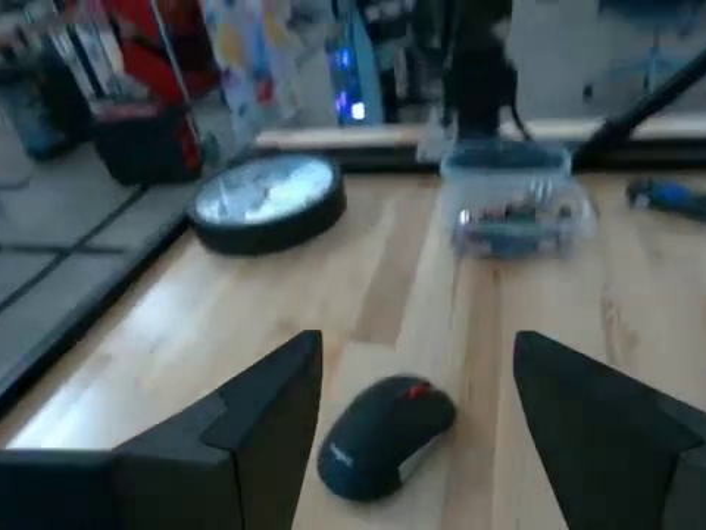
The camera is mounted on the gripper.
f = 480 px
distance camera to the surface at <99, 175>:
3.3 m
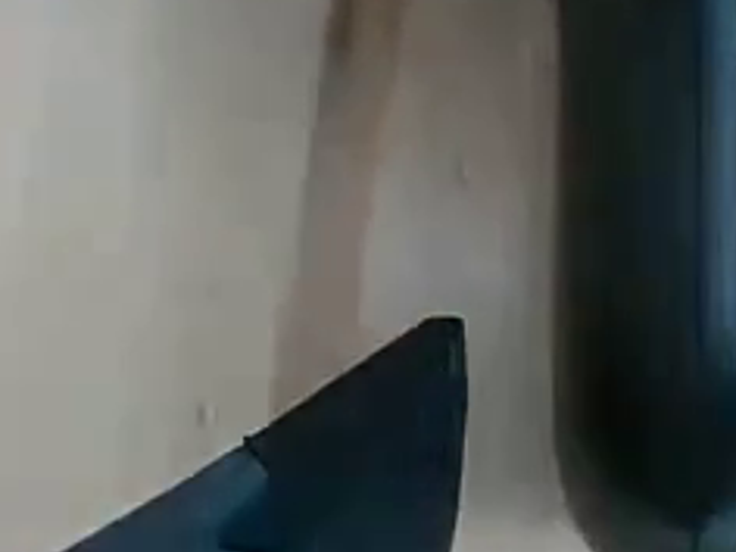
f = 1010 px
distance camera to the surface at <681, 525>:
0.1 m
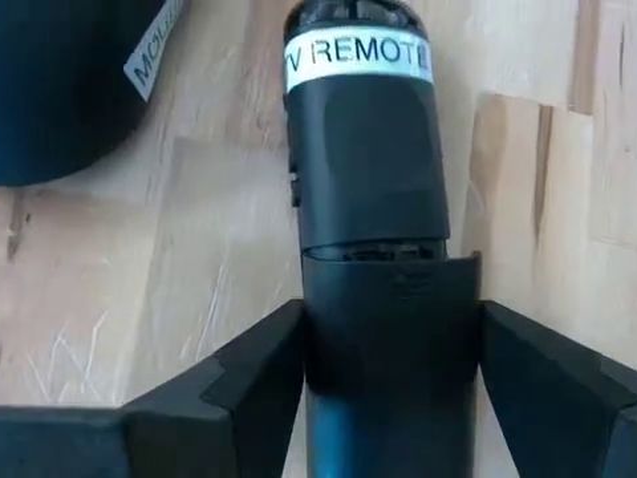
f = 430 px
distance camera to the surface at <365, 389>:
0.1 m
